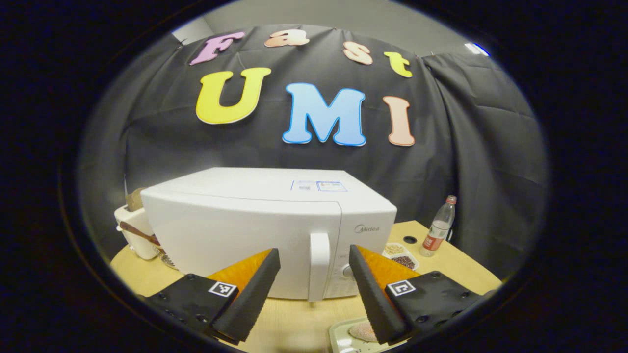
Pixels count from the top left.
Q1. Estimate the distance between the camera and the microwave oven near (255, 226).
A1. 17.2 centimeters

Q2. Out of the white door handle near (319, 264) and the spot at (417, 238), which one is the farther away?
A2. The spot at (417, 238)

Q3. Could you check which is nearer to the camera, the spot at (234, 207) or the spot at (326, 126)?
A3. The spot at (234, 207)

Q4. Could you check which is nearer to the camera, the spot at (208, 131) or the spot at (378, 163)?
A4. The spot at (208, 131)

